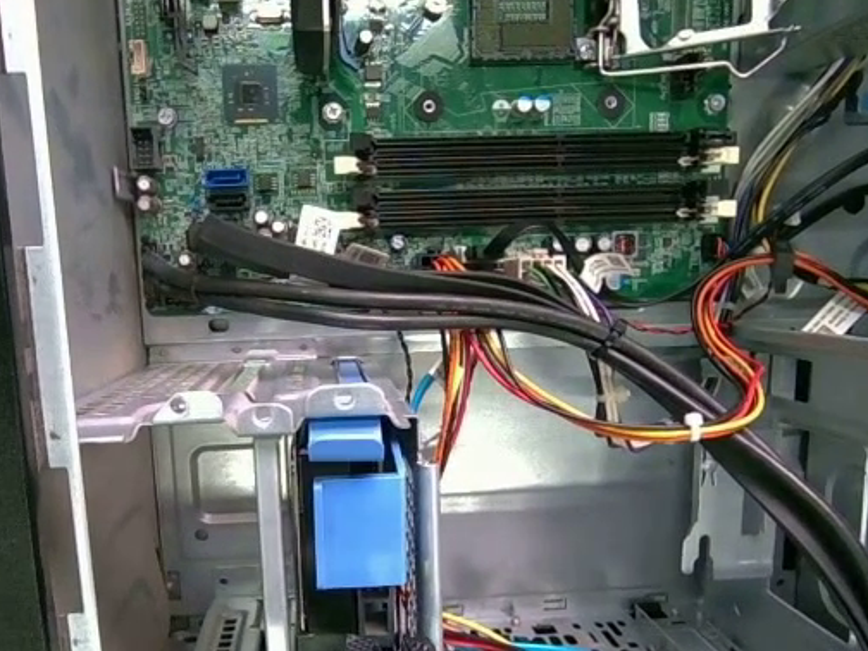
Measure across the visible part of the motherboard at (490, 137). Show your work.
Actual size: about 23.6 cm
Opposite edges: (130, 137), (731, 137)
Apparent size = 731 - 130 = 601 px
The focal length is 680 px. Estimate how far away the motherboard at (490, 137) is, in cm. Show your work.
Depth = focal length * actual size / apparent size = 680 * 23.6 / 601 = 26.7 cm
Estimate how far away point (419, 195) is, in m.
0.273
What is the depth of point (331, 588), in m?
0.158
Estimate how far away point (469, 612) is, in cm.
32.6
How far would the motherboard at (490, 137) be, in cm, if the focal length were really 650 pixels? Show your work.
Depth = focal length * actual size / apparent size = 650 * 23.6 / 601 = 25.5 cm
